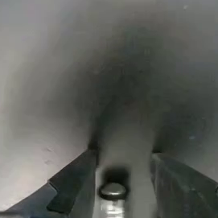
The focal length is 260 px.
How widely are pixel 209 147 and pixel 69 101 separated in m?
0.06

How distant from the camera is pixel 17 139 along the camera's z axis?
0.345 ft

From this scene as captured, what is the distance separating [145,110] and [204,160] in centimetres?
3.2

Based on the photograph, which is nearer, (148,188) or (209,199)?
(209,199)

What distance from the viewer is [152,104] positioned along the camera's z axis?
100 mm

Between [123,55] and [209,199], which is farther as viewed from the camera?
[123,55]

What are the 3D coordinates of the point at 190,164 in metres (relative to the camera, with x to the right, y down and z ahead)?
(0.033, 0.023, 0.106)

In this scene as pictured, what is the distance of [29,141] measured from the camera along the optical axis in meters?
0.10

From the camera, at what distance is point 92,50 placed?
95mm

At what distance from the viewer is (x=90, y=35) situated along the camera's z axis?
0.09 m

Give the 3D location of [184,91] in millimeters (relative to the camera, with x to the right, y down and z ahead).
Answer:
(28, -7, 98)

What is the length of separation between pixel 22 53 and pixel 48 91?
0.055 ft

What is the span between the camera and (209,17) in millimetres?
91

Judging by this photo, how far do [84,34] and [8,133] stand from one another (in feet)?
0.16

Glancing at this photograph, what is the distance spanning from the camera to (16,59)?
0.10m

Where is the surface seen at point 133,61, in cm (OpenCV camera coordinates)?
(0.9, -1.7, 9.6)

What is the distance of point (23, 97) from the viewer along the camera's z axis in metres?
0.10

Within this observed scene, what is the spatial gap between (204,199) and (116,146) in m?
0.04

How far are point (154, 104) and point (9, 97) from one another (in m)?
0.06

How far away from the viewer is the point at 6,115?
0.10m
